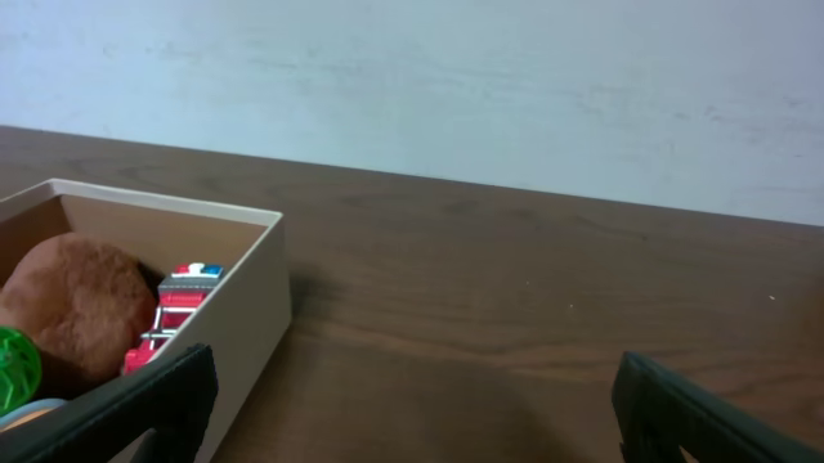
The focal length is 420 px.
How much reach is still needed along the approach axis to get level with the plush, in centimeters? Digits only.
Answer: 13.3
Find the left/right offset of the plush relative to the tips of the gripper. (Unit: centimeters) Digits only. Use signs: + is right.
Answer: -19.7
